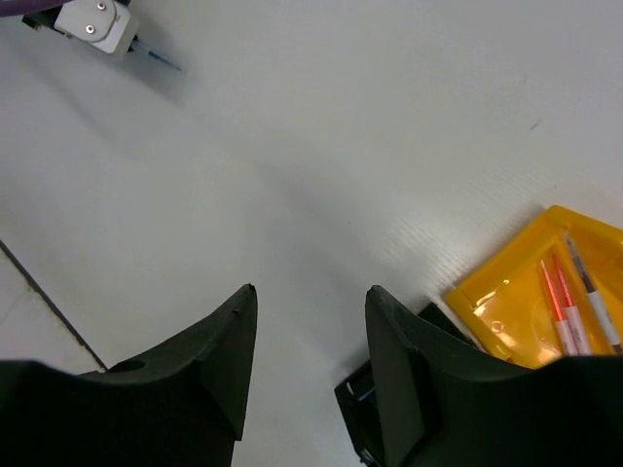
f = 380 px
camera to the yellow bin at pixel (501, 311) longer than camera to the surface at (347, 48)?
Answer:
No.
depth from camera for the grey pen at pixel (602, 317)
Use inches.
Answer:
12.2in.
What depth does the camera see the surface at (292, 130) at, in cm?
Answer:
39.8cm.
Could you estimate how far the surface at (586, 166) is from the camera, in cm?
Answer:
33.2cm.
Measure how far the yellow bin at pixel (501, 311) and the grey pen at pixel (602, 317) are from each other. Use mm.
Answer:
75mm.
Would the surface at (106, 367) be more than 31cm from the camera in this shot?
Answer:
Yes.
